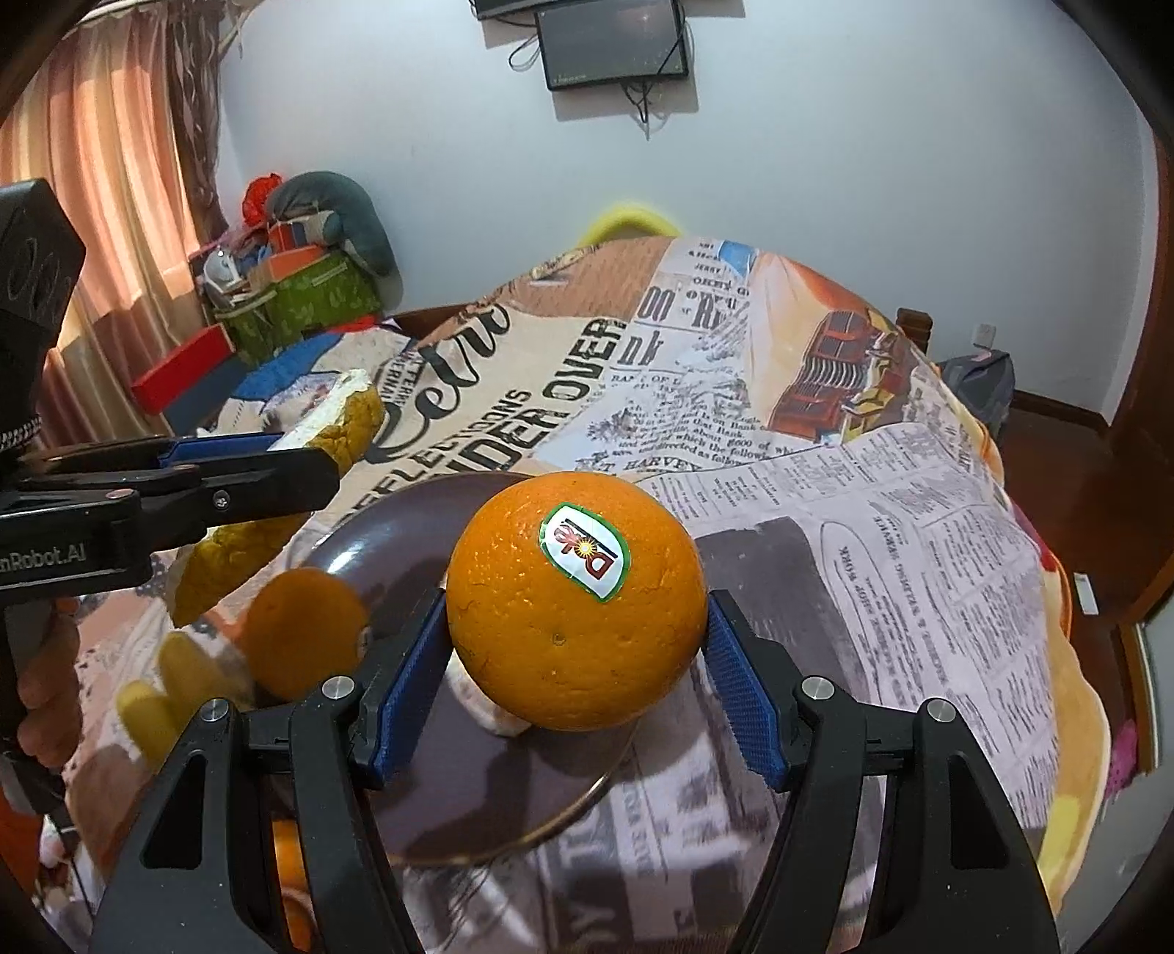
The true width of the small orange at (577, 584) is 60 mm.
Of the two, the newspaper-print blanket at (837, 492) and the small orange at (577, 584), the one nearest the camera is the small orange.
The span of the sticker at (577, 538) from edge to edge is 13 mm.
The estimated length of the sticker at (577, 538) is 20 mm.
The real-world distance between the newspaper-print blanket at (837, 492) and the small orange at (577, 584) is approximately 199 mm.
